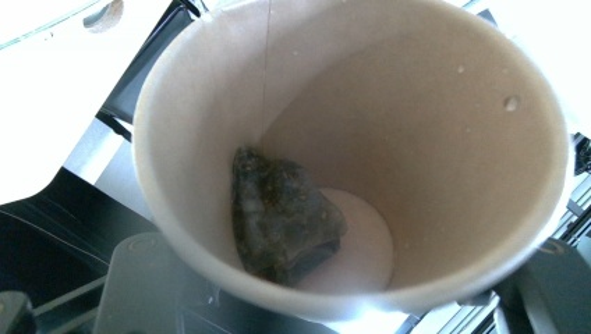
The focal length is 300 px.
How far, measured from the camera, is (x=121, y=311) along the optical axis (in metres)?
0.053

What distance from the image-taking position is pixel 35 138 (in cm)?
32.1

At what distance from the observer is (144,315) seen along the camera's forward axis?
5.2cm

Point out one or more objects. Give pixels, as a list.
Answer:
- wet teabag (282, 212)

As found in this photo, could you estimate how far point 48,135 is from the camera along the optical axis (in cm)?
33.5

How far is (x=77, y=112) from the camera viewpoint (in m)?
0.352

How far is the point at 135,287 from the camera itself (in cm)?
5.7

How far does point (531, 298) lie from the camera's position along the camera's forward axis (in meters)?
0.057

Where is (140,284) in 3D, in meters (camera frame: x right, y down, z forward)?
(-0.030, 0.023, 0.058)

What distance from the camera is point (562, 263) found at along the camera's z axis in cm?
6.0
